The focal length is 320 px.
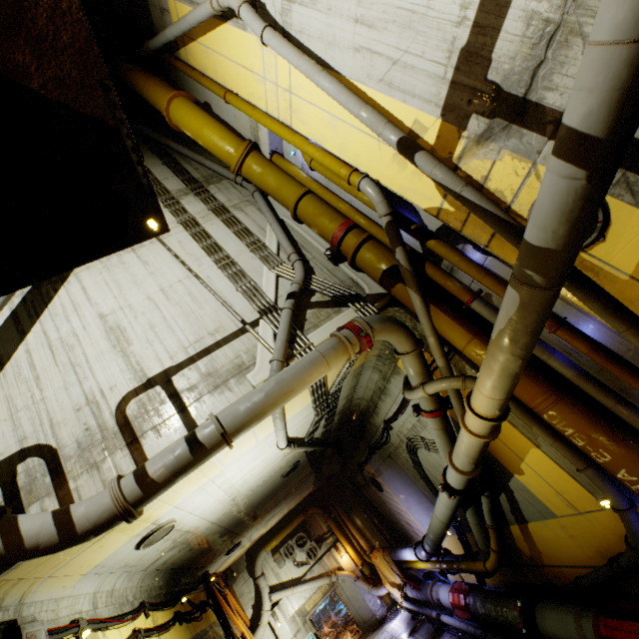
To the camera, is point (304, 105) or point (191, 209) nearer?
point (304, 105)

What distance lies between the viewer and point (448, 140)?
4.52m

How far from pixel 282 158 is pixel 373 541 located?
67.6 ft

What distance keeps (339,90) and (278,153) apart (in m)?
3.82

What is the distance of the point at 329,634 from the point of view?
2202 cm

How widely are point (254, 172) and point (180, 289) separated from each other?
143 inches

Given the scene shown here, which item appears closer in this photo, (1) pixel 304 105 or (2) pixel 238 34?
(1) pixel 304 105

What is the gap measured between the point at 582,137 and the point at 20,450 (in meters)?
7.98

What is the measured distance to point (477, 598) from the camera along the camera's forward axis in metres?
9.34

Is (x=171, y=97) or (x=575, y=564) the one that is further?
(x=171, y=97)

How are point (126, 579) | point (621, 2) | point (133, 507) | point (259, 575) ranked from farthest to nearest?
point (259, 575), point (126, 579), point (133, 507), point (621, 2)

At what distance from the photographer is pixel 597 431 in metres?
4.78

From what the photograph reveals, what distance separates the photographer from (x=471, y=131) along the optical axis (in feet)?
13.9

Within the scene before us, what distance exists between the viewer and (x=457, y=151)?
4.50 meters

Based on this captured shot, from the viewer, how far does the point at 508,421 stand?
20.7 feet

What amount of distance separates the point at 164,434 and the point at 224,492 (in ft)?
13.4

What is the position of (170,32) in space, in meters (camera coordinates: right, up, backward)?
(-3.64, 6.99, -7.78)

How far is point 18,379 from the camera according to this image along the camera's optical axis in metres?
5.70

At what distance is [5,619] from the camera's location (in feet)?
14.8

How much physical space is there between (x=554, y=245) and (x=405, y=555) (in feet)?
45.6

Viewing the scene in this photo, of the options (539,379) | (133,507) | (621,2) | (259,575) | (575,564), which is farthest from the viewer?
(259,575)

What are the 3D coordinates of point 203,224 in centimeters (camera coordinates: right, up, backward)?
(-312, 256, -856)

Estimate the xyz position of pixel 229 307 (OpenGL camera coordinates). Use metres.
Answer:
(-1.90, 0.26, -6.73)
